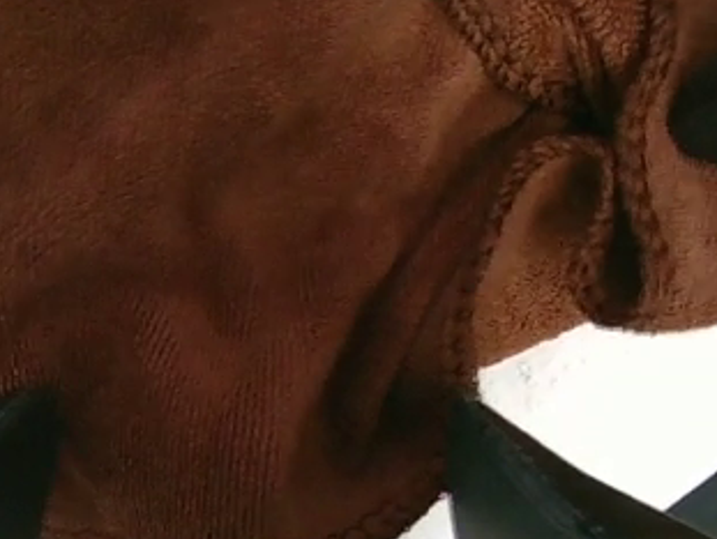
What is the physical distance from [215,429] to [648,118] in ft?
0.275

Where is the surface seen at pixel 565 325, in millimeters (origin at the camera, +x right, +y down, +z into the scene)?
(37, 10, 167)

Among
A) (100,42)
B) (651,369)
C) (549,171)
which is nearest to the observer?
(100,42)

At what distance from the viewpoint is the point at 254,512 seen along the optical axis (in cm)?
13.6

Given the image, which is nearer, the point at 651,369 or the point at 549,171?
the point at 549,171

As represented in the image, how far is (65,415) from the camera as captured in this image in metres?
0.135

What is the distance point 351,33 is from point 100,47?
0.039 m

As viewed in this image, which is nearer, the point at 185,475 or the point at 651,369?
the point at 185,475

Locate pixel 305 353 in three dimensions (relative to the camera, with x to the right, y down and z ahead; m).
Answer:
(-0.009, 0.014, 0.147)

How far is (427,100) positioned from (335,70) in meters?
0.017

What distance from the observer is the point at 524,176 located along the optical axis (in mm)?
151

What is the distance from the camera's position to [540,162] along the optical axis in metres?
0.151

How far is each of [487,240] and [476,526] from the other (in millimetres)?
47

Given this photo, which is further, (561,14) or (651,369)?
(651,369)

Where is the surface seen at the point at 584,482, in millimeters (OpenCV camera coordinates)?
(26, 25, 106)

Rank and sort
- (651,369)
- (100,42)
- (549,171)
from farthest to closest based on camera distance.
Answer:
1. (651,369)
2. (549,171)
3. (100,42)

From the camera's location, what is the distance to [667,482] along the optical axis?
22.6 centimetres

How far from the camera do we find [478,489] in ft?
0.404

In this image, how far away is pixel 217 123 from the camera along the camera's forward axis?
14.1 cm

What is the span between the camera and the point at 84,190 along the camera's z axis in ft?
0.440

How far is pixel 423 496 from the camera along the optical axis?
0.145 metres

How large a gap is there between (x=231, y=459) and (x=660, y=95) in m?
0.088

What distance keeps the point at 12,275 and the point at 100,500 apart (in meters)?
0.037
